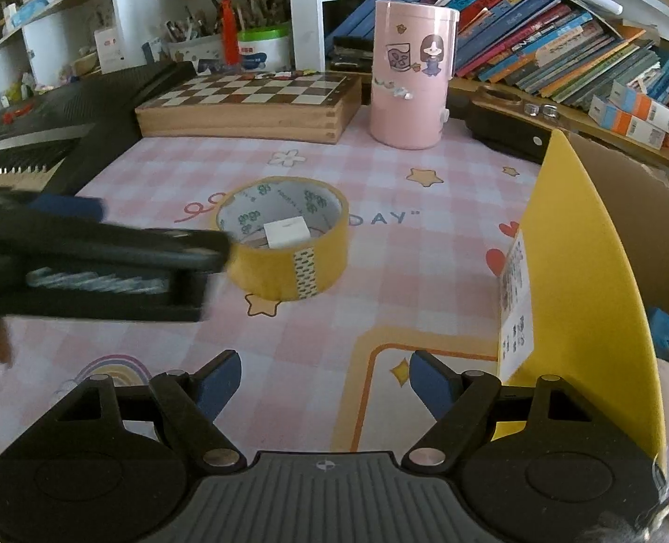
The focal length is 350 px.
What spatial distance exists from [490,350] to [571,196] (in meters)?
0.107

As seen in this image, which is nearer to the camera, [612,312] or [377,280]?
[612,312]

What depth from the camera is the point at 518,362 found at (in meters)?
0.154

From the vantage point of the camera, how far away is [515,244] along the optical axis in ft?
0.676

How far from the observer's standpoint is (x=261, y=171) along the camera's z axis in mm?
337

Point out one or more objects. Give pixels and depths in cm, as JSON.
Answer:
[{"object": "pink cylinder", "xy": [411, 74], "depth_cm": 30.5}, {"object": "wooden chessboard box", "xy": [252, 102], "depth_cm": 36.0}, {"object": "tape roll", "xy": [271, 271], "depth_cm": 20.7}, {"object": "yellow-fronted cardboard box", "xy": [585, 266], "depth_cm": 10.6}, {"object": "white cube", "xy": [286, 234], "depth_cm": 22.9}]

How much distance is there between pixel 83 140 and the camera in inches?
14.88

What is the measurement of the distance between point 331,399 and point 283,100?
12.58 inches

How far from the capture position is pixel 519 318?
17.1 cm

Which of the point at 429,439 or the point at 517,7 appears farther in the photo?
the point at 517,7

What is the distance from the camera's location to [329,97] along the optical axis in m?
0.362

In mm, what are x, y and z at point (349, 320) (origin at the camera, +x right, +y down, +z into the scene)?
(9, 30, 214)

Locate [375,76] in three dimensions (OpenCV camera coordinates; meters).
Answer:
(0.045, -0.209, 0.332)

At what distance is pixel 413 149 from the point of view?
0.367m

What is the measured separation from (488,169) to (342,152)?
16.1cm

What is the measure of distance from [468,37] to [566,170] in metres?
0.434

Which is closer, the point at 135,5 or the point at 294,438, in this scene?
the point at 294,438

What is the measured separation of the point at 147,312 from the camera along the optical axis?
0.324 feet
